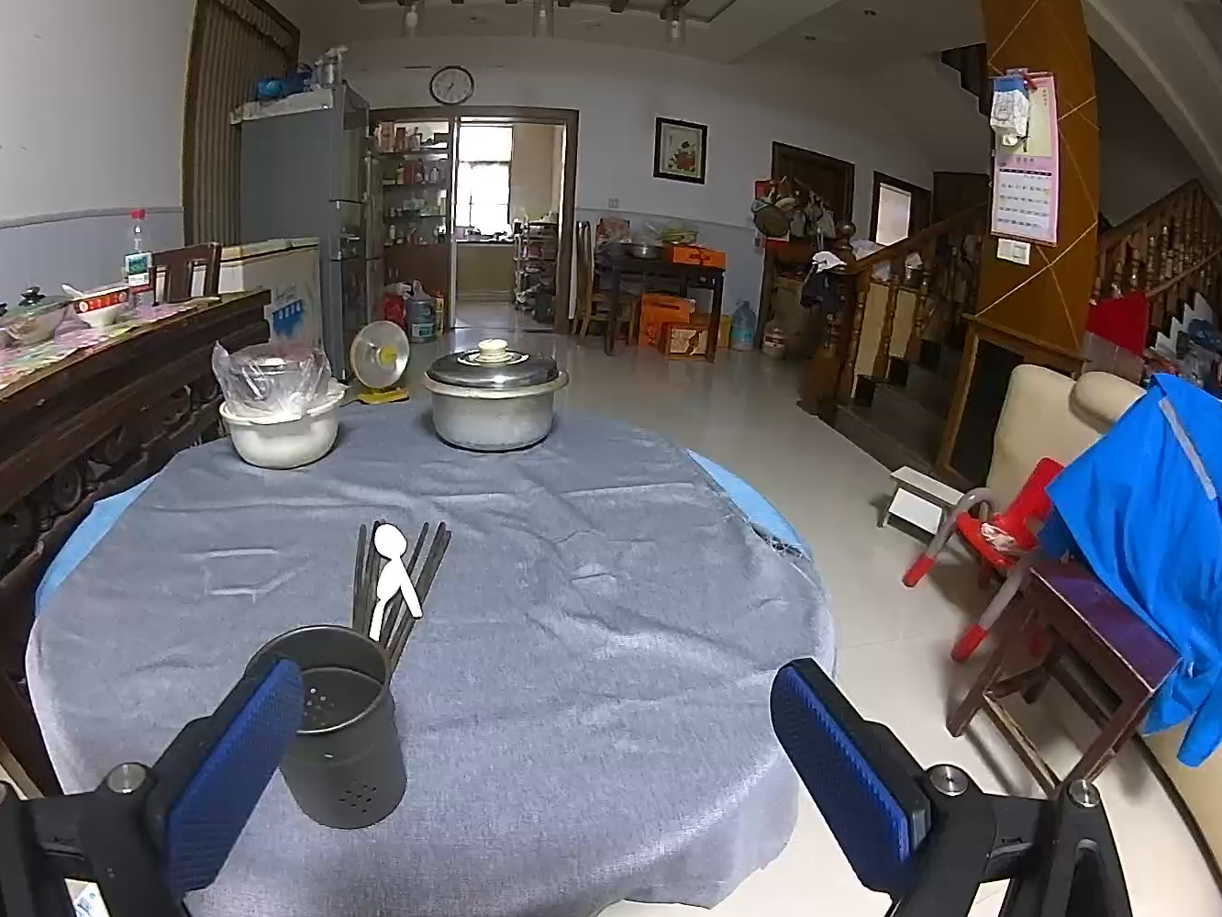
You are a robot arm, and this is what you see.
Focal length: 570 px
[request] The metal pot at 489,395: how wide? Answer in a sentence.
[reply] In reality, the metal pot at 489,395 is 19.3 centimetres wide.
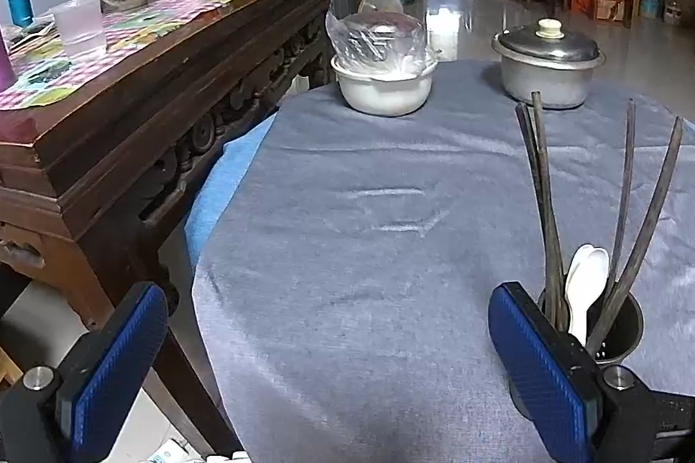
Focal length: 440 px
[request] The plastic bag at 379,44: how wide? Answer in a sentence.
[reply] In reality, the plastic bag at 379,44 is 15.4 centimetres wide.
